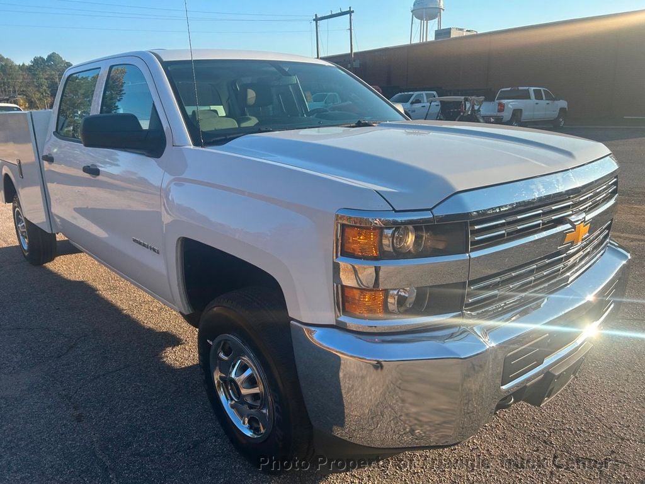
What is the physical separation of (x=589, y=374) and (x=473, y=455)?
115cm

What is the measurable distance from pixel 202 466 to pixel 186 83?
2.11 meters

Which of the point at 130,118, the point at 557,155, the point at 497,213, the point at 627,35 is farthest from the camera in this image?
the point at 627,35

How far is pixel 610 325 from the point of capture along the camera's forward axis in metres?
3.09

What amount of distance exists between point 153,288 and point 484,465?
82.7 inches

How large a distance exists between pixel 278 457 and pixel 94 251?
2471 millimetres

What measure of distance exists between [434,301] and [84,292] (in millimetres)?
4061

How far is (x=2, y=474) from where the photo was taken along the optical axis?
2545 millimetres

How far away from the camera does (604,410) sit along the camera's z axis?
2896mm

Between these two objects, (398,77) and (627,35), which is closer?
(627,35)

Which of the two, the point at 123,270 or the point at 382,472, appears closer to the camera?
the point at 382,472

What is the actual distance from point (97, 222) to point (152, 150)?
113 centimetres

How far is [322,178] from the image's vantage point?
2.04 m

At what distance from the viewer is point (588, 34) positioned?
94.1ft

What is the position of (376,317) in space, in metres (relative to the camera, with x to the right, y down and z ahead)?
(0.20, 0.27, 1.92)

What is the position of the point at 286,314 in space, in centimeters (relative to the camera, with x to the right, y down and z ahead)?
(-15, 31, 223)

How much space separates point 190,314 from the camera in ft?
9.95

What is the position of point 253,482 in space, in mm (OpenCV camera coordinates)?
(-320, 1115, 2461)

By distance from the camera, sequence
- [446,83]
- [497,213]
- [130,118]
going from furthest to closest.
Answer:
[446,83]
[130,118]
[497,213]

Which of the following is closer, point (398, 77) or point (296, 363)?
point (296, 363)

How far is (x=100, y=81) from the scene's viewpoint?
3861mm

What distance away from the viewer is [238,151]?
256 cm

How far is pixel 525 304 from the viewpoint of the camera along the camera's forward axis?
2.20 meters
